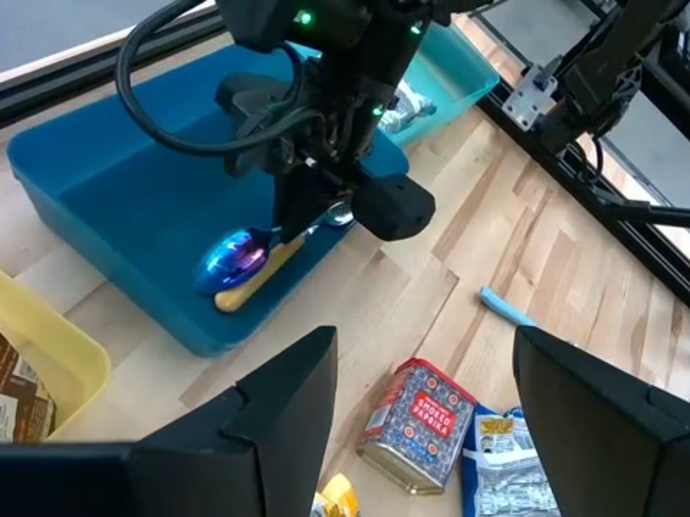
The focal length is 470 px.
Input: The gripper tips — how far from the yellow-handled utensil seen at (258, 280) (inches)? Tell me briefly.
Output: approx 11.2 inches
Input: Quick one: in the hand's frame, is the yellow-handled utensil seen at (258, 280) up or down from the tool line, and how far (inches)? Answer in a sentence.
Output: You'd move 3.3 inches down.
